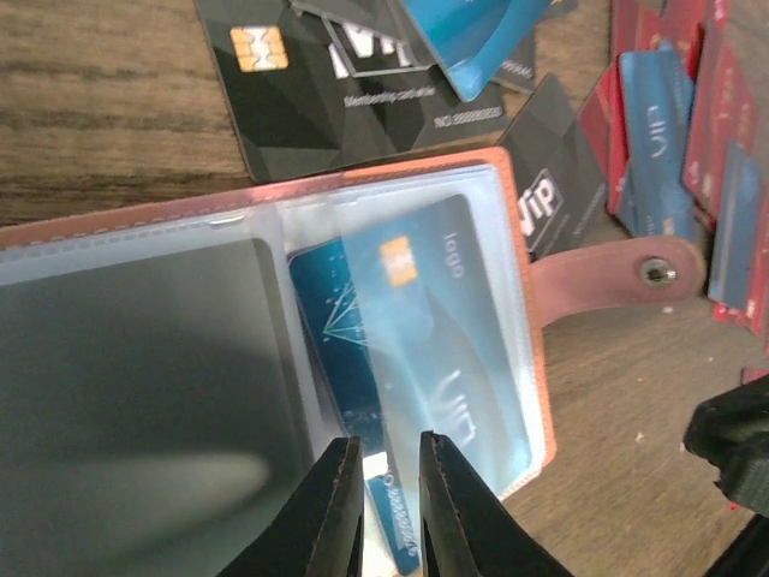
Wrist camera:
Operator: During a left-to-right gripper sweep in the camera's view, is the red card at (725, 117) reached before or after the gripper's present spot?
Robot: after
Operator: If the screen darkens row by row starting at the top, which of the red card at (725, 117) or the blue credit card at (729, 267) goes dark first?
Robot: the red card
Operator: If this image loads line by line from the bottom up, which of the blue credit card at (729, 267) or the red card at (725, 117) appears on screen first?
Robot: the blue credit card
